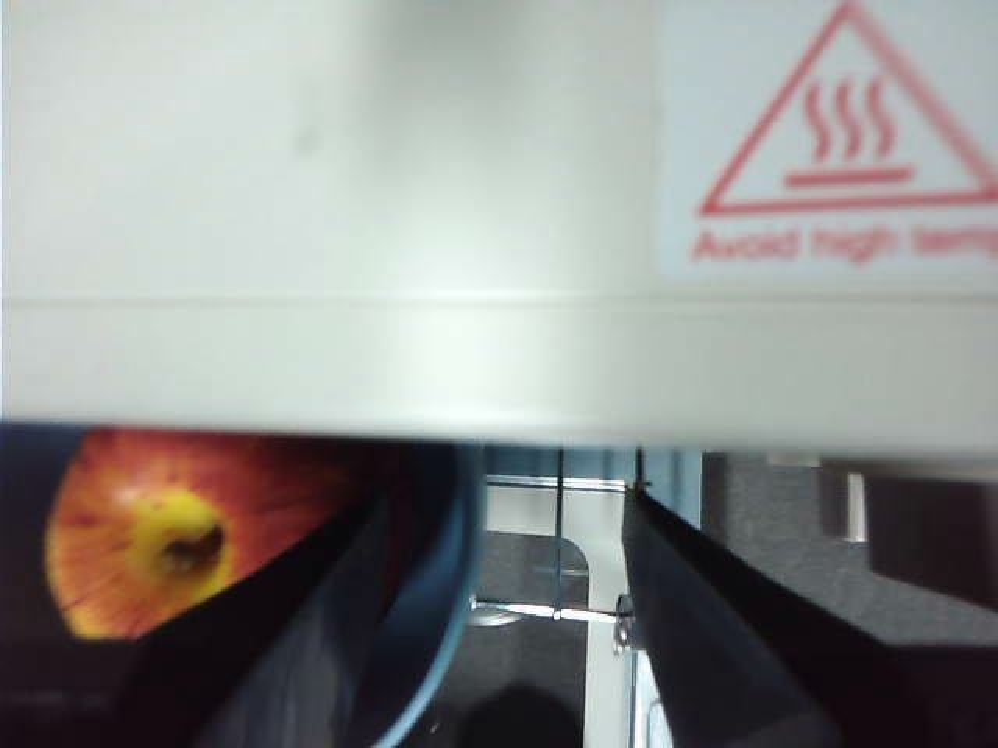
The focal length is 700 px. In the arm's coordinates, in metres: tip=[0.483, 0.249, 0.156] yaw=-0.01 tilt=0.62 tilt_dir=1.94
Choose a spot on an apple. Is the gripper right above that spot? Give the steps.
Apple: pixel (164, 515)
Where the gripper would land: (599, 510)
Offset right in the image ≈ -0.064 m
Offset up in the image ≈ -0.002 m
Image right, in the arm's axes = (cos(yaw), sin(yaw)) = (cos(-0.01), sin(-0.01)) = (1.000, -0.010)
Image up, in the arm's axes = (-sin(yaw), cos(yaw)) = (0.010, 1.000)
Move = offset right · image right + offset up · image up = -0.064 · (1.000, -0.010) + (-0.002) · (0.010, 1.000) = (-0.064, -0.001) m
Goal = tip + move = (0.483, 0.249) + (-0.064, -0.001) = (0.419, 0.248) m
Length of the move = √((-0.064)² + (-0.001)²) = 0.064 m
Lined up (within 0.02 m)? 0.064 ≥ 0.02, so no
